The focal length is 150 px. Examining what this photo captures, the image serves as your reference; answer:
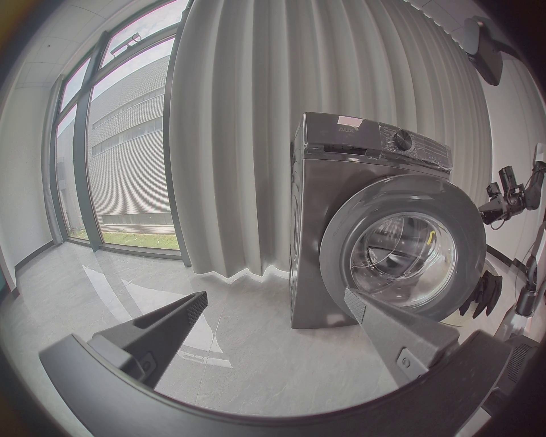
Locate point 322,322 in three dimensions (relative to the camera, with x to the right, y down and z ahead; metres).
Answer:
(0.220, 0.461, 0.555)

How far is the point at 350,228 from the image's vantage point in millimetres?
381

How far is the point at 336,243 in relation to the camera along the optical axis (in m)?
0.39

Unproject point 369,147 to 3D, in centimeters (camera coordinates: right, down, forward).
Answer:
(25.4, -18.8, 32.3)

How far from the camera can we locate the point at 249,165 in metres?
0.72

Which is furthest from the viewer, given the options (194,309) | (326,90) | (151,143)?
(151,143)

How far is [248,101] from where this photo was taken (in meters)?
0.61

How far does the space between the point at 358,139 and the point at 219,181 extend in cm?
65.6

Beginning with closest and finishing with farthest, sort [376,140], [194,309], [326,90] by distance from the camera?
[194,309] < [376,140] < [326,90]

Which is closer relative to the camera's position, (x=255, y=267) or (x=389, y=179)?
(x=389, y=179)

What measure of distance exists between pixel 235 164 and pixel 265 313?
81.1 cm

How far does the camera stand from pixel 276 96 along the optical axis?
626 millimetres

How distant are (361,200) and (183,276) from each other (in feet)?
3.77

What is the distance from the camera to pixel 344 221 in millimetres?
371

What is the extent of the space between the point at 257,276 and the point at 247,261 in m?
0.13

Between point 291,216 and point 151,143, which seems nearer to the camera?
point 291,216

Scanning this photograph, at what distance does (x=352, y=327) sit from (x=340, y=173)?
713mm

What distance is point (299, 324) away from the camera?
56.6cm

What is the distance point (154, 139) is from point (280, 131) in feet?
3.15

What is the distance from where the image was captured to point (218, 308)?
70.6cm

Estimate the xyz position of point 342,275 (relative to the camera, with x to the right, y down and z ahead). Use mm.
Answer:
(223, 184, 431)

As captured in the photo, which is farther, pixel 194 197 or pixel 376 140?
pixel 194 197

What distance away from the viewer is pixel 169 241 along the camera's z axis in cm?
122.4
